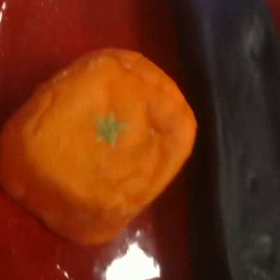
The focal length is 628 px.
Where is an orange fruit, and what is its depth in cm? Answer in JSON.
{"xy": [97, 144], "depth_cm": 18.9}
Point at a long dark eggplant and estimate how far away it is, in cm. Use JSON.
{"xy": [253, 201], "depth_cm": 21.9}
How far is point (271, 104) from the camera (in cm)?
22.5
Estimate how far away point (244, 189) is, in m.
0.22
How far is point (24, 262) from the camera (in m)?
0.22
